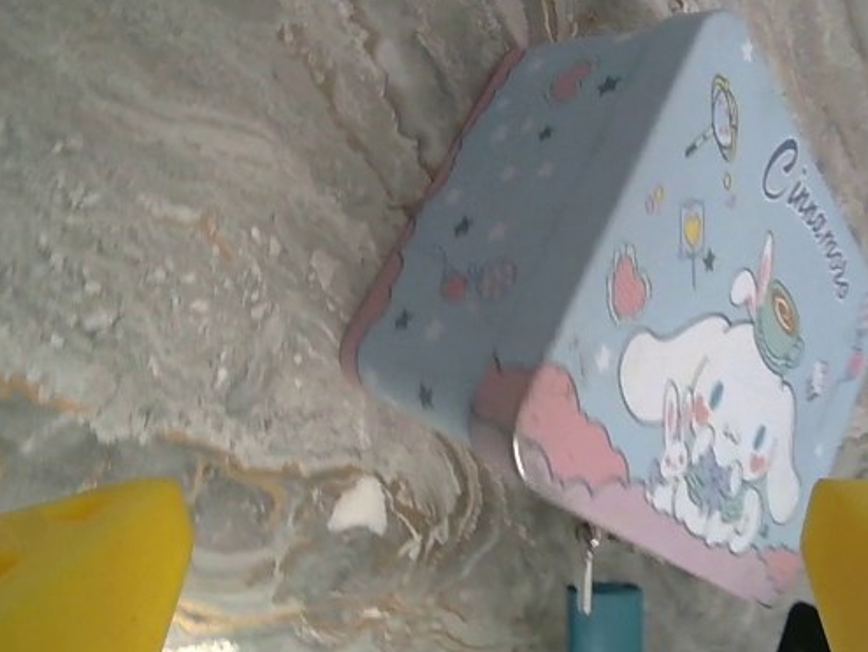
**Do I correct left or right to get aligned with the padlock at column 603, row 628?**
Right

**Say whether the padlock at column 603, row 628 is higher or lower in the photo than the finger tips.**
Lower

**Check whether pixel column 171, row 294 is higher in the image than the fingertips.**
Yes

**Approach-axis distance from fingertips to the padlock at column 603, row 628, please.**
8 cm

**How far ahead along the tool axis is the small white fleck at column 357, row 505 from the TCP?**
9 cm

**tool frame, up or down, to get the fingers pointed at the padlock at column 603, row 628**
Down

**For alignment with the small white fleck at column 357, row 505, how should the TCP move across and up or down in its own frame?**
4 cm left, 9 cm down

